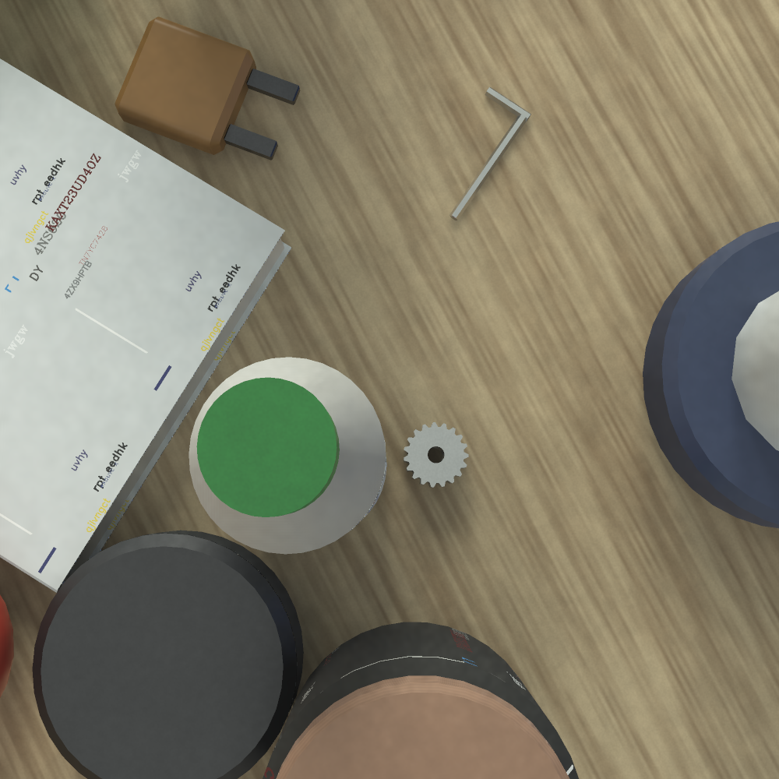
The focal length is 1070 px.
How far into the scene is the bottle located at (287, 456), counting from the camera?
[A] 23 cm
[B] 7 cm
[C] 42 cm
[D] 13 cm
[A] 23 cm
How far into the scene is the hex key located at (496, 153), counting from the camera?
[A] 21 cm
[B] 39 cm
[B] 39 cm
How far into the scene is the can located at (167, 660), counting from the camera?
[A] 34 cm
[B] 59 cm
[A] 34 cm
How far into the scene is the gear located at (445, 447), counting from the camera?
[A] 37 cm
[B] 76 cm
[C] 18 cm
[A] 37 cm
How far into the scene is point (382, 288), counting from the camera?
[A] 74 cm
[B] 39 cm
[B] 39 cm
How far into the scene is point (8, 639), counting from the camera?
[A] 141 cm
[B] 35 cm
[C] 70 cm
[B] 35 cm
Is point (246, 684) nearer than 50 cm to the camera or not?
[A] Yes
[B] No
[A] Yes
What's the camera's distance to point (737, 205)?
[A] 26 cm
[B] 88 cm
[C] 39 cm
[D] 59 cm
[C] 39 cm
